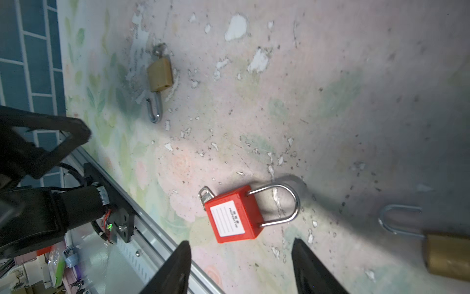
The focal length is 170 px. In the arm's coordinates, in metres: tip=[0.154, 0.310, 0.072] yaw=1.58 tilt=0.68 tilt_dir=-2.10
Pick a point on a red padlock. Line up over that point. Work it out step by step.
Red padlock: at (235, 217)
Spot straight below the gripper: (275, 208)
Gap right in the image ≈ -0.026 m
Gap up in the image ≈ -0.006 m
Image right, in the arm's axes = (cos(yaw), sin(yaw)) = (cos(1.58), sin(1.58)) = (-0.009, 1.000)
Image up, in the arm's axes = (-sin(yaw), cos(yaw)) = (-1.000, -0.009)
Move = gap right × image right + gap up × image up = -0.026 × (-0.009, 1.000) + (-0.006) × (-1.000, -0.009) = (0.006, -0.026) m
Target = tip + move = (0.154, 0.310) + (0.006, -0.026) = (0.160, 0.284) m
Distance to move = √(0.006² + (-0.026)²) = 0.027 m
Lined up to begin with (within 0.02 m)? 0.027 ≥ 0.02, so no
